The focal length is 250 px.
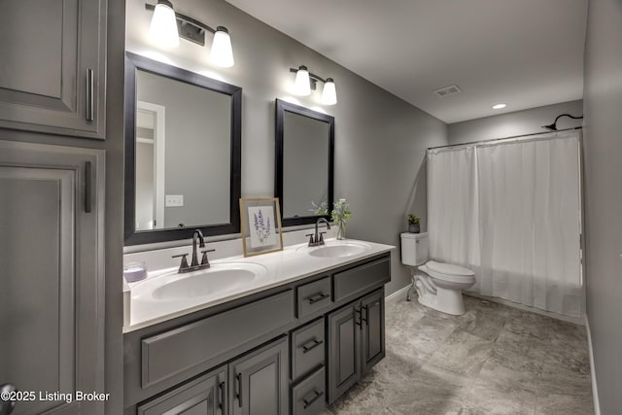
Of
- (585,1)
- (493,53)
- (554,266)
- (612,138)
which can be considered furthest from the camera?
(554,266)

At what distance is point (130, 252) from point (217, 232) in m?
0.43

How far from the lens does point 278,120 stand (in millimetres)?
1781

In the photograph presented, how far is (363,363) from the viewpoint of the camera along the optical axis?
166 cm

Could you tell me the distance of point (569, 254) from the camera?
2439 mm

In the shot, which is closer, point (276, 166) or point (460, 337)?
point (276, 166)

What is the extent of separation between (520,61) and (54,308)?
10.7ft

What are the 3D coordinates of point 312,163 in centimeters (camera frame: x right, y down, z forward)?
(1, -36, 206)

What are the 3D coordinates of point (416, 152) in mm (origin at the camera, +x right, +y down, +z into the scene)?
(1376, -723, 3293)

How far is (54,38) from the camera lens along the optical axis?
60 centimetres

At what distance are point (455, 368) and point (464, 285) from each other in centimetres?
99

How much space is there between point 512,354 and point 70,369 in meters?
2.76

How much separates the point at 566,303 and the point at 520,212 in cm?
95

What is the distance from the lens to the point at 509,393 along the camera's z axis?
1644mm

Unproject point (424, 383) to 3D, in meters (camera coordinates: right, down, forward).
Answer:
(0.77, 1.20, 1.72)

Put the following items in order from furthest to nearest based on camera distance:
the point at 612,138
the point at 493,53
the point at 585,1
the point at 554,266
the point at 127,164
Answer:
the point at 554,266, the point at 493,53, the point at 585,1, the point at 127,164, the point at 612,138

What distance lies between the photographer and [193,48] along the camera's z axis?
4.67 ft

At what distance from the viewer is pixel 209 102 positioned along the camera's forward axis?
4.86 feet

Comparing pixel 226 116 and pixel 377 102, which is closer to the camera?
pixel 226 116

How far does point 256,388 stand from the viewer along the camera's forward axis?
1080 mm

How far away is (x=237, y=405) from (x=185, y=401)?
23cm

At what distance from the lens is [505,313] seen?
109 inches

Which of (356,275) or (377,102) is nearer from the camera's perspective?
(356,275)
